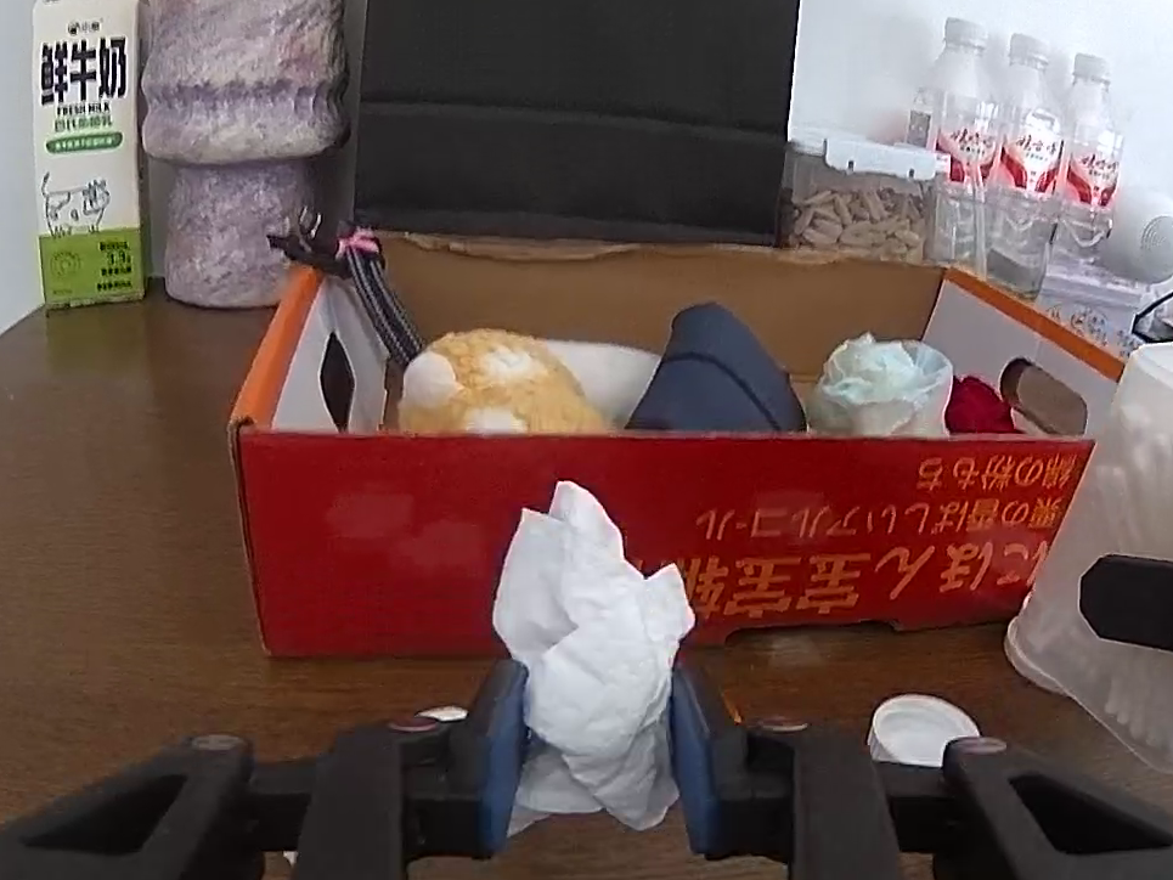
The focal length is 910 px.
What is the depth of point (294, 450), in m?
0.208
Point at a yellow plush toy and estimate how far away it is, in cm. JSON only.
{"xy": [475, 378], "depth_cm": 29.6}
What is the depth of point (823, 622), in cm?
26.8
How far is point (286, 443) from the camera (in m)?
0.207
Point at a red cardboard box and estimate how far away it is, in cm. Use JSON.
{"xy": [374, 537], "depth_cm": 22.3}
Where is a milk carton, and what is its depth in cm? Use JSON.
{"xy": [91, 0], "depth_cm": 44.8}
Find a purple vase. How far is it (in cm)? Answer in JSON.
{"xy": [246, 0], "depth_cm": 43.9}
